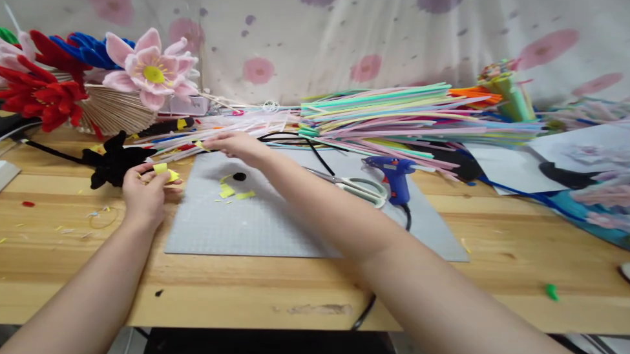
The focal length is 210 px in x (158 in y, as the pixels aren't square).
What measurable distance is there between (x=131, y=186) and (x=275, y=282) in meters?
0.260

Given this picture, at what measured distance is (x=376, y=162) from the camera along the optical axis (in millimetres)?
448

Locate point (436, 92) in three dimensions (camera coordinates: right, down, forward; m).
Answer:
(0.242, -0.241, 0.527)

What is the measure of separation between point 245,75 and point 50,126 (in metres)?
0.421

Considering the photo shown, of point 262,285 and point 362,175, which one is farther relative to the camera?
point 362,175

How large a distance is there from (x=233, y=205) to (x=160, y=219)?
0.374ft

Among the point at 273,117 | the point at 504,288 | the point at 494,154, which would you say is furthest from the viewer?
the point at 494,154

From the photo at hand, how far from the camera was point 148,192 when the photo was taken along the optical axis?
0.735 ft

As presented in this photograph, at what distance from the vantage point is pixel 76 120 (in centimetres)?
22.5

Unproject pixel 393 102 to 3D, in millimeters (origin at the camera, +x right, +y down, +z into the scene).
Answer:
(160, -216, 515)

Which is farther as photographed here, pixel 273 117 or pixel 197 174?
pixel 273 117

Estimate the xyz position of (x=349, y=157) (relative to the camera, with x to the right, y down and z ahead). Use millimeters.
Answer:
(70, -59, 509)

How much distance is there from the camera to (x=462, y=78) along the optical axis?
632mm

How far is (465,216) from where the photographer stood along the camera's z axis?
0.481 m

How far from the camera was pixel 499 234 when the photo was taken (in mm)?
472

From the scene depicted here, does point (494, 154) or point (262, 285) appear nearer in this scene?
point (262, 285)

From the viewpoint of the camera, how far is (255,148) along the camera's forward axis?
28.1 centimetres

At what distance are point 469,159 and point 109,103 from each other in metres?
0.771

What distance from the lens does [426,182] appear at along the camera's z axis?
0.522 m

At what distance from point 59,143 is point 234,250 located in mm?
502

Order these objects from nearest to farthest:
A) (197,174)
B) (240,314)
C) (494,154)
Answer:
(240,314)
(197,174)
(494,154)

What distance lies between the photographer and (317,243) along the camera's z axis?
32.4 cm

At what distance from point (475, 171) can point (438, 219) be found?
216mm
